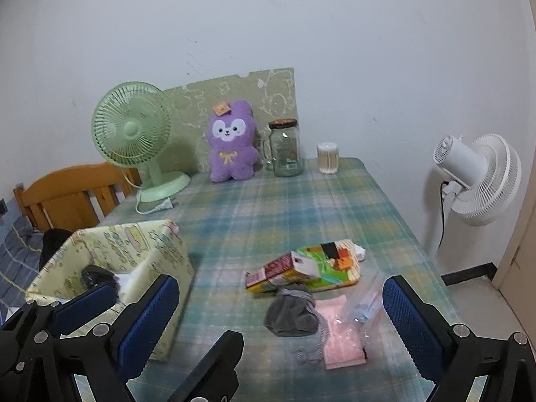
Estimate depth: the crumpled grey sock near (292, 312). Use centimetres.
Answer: 23.7 cm.
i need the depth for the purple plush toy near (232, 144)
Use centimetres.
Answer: 61.5 cm.
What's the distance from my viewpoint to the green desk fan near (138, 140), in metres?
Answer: 0.500 m.
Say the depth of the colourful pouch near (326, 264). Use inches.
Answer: 11.4 in.
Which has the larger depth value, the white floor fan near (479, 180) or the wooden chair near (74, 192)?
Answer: The wooden chair.
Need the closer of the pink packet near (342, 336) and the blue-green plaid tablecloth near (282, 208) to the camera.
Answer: The pink packet.
